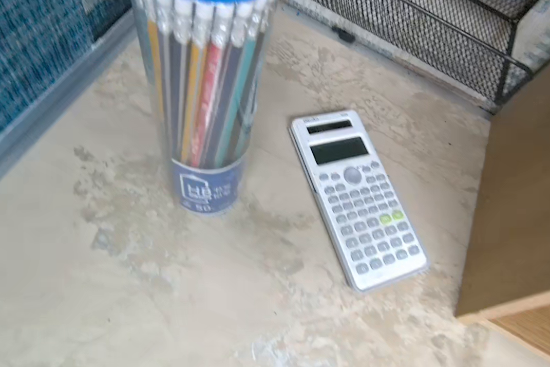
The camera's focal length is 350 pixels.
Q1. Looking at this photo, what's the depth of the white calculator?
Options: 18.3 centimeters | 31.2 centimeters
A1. 31.2 centimeters

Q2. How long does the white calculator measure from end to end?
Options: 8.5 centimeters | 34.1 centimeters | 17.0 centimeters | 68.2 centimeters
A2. 17.0 centimeters

